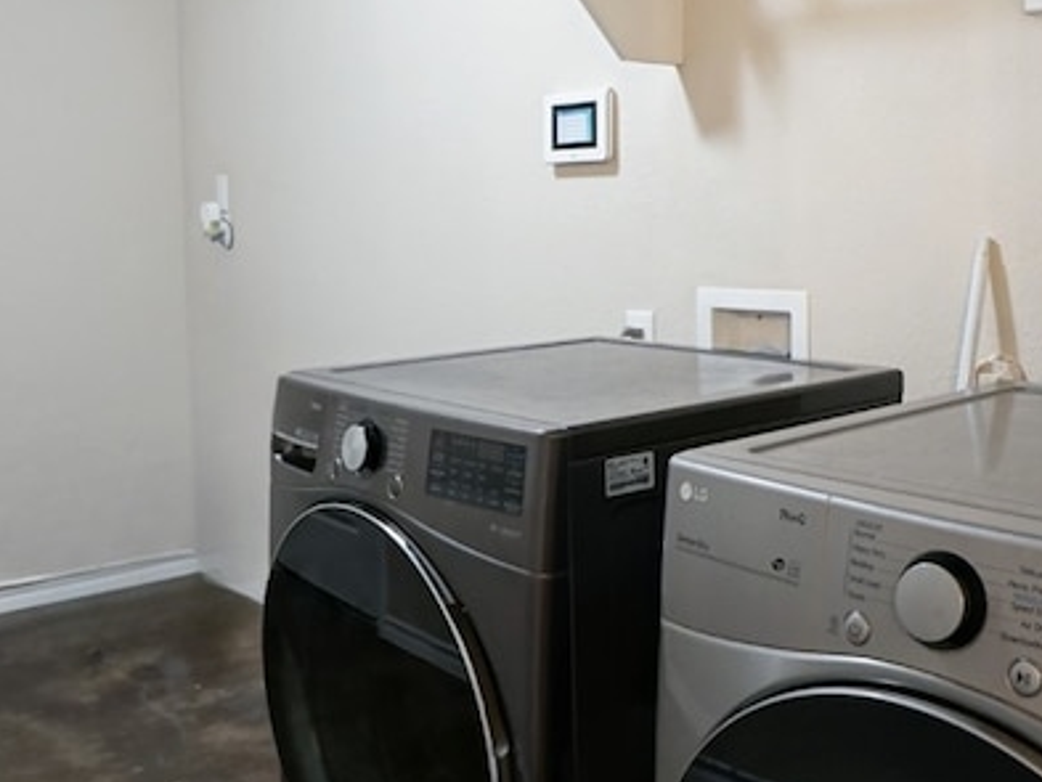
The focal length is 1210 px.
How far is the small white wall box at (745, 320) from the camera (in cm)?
213.5
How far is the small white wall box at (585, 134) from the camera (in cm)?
242.0
